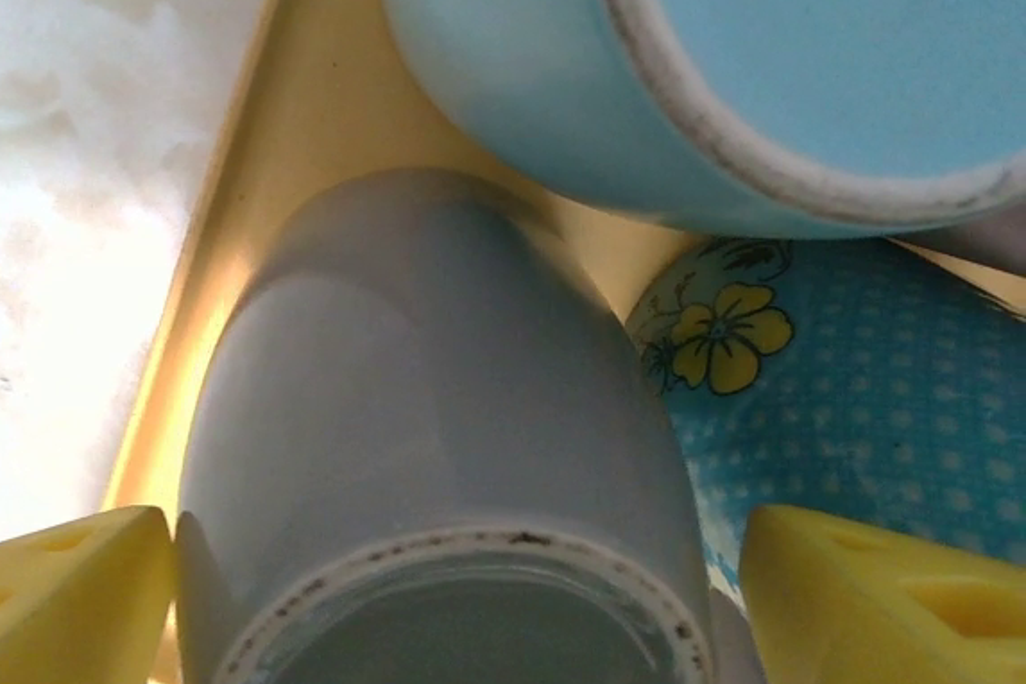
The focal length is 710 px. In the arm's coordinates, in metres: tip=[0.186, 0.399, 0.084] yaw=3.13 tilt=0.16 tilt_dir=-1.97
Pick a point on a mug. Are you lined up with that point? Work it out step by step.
Mug: pixel (439, 489)
Spot straight below the gripper: (458, 540)
Gap right in the image ≈ -0.003 m
Gap up in the image ≈ 0.024 m
Image right, in the arm's axes = (cos(yaw), sin(yaw)) = (cos(3.13), sin(3.13)) = (-1.000, 0.012)
Image up, in the arm's axes = (-sin(yaw), cos(yaw)) = (-0.012, -1.000)
Move = gap right · image right + gap up · image up = -0.003 · (-1.000, 0.012) + 0.024 · (-0.012, -1.000) = (0.003, -0.024) m
New position = tip + move = (0.186, 0.399) + (0.003, -0.024) = (0.189, 0.375) m
Length of the move = √(0.003² + (-0.024)²) = 0.024 m
Lined up (within 0.02 m)? 0.024 ≥ 0.02, so no
